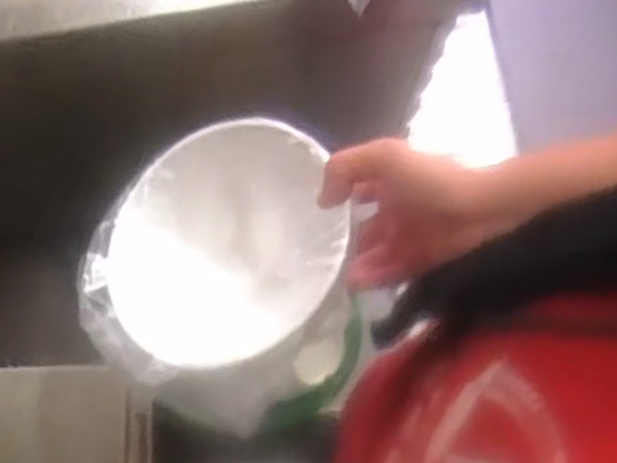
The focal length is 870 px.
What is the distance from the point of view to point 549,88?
1.79 metres

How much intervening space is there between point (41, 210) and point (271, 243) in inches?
21.65

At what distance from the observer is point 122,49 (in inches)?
28.73

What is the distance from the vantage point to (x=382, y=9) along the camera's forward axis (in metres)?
0.76

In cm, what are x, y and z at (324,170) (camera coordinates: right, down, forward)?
(0.9, -3.8, 54.0)

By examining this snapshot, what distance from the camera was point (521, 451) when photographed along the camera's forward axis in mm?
303

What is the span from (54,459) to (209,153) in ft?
1.01

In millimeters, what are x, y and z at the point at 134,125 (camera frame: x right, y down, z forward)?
(-168, -102, 829)

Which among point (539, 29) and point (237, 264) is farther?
point (539, 29)

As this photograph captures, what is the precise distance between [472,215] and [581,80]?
4.591 ft

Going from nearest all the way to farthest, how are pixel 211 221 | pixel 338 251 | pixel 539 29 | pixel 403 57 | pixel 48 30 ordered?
pixel 338 251
pixel 211 221
pixel 48 30
pixel 403 57
pixel 539 29

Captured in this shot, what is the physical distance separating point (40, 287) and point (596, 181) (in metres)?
0.93

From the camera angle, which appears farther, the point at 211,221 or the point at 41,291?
the point at 41,291

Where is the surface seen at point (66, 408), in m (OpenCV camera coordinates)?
(-0.204, 0.150, 0.714)

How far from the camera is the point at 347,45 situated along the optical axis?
2.598 ft

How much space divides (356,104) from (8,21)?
33.9 centimetres

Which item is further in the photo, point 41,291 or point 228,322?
point 41,291

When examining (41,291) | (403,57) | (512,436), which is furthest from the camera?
(41,291)

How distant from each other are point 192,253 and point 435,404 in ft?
0.83

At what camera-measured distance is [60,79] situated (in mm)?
751

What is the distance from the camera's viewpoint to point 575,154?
488 millimetres

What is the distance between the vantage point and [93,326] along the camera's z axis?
550mm

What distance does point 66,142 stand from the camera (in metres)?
0.86
